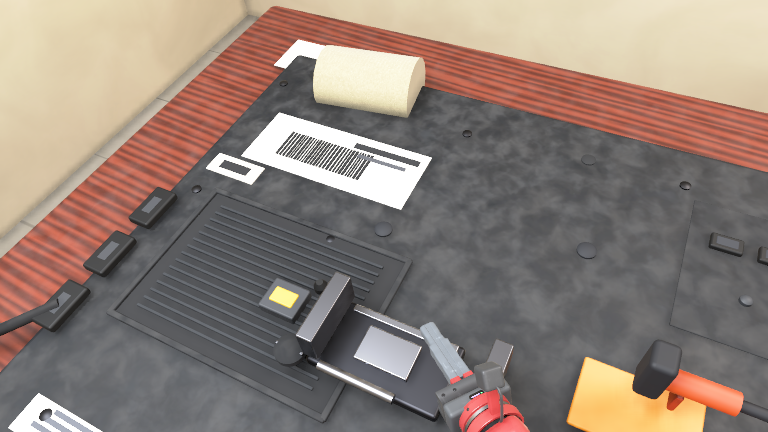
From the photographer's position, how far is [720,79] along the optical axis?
207.7 centimetres

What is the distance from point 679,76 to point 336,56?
1.57m

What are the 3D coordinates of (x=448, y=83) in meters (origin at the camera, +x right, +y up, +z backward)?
(0.156, 0.321, -1.327)

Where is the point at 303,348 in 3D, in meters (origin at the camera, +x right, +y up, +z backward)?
(-0.119, -0.195, -0.808)

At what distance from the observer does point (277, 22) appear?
1.55 meters

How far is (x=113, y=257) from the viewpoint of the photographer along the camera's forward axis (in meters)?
1.00

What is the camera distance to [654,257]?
946mm

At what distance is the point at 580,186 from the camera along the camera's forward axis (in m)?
1.06

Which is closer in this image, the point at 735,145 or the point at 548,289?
the point at 548,289

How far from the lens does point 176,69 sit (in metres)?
2.64

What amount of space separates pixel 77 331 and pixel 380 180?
1.987 feet

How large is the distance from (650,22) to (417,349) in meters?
1.79

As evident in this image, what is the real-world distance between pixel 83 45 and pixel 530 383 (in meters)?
2.15

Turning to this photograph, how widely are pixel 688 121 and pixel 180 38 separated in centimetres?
224.8

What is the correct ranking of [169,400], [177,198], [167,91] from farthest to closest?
[167,91]
[177,198]
[169,400]

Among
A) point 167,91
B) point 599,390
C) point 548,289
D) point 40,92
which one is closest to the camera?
point 599,390

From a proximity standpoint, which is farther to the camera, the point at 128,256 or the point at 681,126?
the point at 681,126

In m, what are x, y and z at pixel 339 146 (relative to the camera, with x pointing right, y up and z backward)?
(-0.095, 0.148, -1.166)

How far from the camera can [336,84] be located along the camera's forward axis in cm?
121.8

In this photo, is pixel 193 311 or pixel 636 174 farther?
pixel 636 174

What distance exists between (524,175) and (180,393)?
732 mm

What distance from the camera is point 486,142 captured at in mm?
1150

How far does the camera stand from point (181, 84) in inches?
103.60
